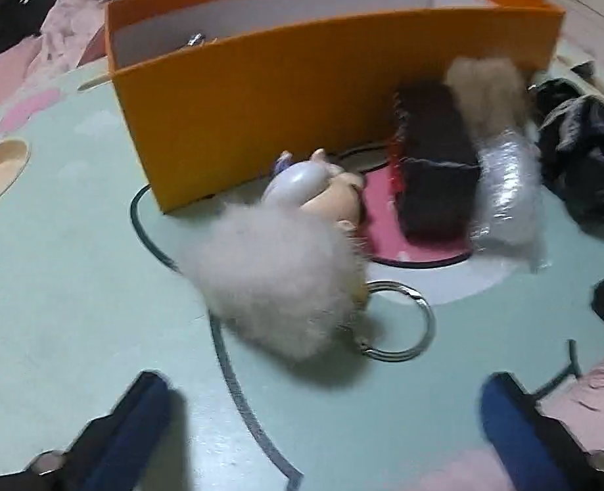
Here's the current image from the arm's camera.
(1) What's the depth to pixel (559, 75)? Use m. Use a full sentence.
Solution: In this image, the depth of pixel (559, 75) is roughly 0.250 meters.
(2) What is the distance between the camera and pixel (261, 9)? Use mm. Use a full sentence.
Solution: Relative to the camera, pixel (261, 9) sits at a depth of 222 millimeters.
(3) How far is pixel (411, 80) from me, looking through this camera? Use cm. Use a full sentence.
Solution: The range from the camera to pixel (411, 80) is 16.1 centimeters.
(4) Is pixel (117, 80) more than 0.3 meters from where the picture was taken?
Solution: Nope.
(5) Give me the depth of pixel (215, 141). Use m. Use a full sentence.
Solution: Measured from the camera, pixel (215, 141) is 0.146 meters away.
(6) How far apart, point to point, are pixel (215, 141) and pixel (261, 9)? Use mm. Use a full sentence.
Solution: The distance from pixel (215, 141) to pixel (261, 9) is 132 millimeters.
